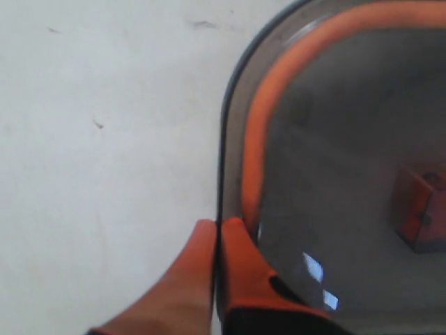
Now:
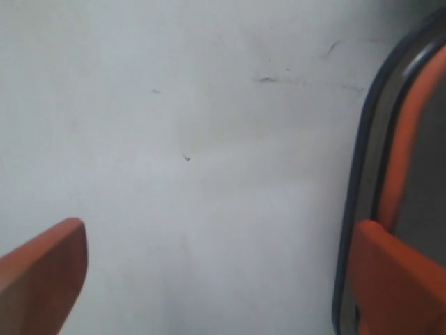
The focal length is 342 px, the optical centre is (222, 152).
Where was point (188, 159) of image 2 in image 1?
[101, 126]
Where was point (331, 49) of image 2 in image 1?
out of view
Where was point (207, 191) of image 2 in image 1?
[127, 168]
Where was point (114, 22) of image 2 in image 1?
out of view
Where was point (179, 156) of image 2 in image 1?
[89, 122]
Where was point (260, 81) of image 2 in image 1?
[194, 26]
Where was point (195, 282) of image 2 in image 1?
[115, 274]
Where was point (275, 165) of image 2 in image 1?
[213, 138]
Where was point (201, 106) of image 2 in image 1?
[115, 56]
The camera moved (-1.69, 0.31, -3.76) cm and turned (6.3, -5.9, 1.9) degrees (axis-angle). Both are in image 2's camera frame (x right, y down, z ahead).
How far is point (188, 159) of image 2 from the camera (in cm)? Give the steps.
In image 1: (101, 126)
Lens distortion: small
With the camera's turn undone = (101, 126) rotated by (-6.3, 5.9, -1.9) degrees = (139, 167)
Disparity in x = 139 - 188 = -49 px
Pixels from centre = 139 - 222 = -83 px
Depth = (focal length · move right - pixels from centre · move ahead) / disparity = (342 · (-1.69) - (-83) · (-3.76)) / (-49) = (-577.98 - 312.08) / (-49) = -890.06 / (-49) = 18.2 cm
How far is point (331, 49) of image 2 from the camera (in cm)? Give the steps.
In image 1: out of view, so can't triangulate
Depth by eye ≈ 16.2 cm
